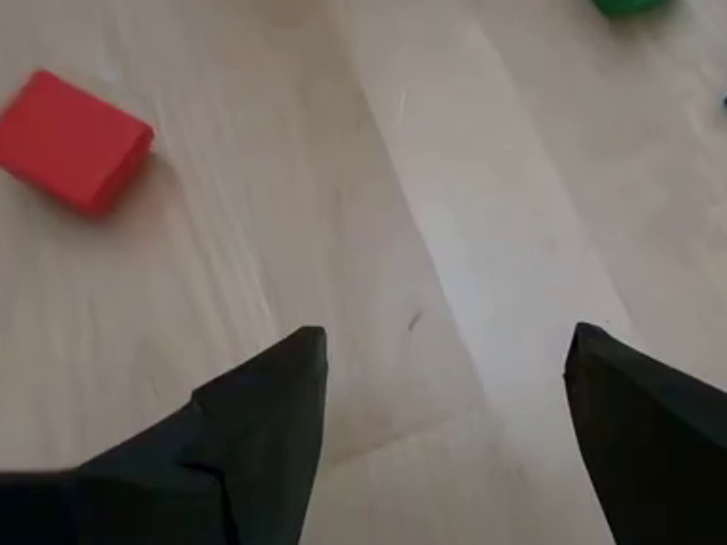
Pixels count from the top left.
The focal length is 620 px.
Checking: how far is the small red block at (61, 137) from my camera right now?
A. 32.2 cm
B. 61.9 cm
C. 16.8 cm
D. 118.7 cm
C.
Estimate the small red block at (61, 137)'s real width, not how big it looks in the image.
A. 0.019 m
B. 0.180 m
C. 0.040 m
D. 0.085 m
C.
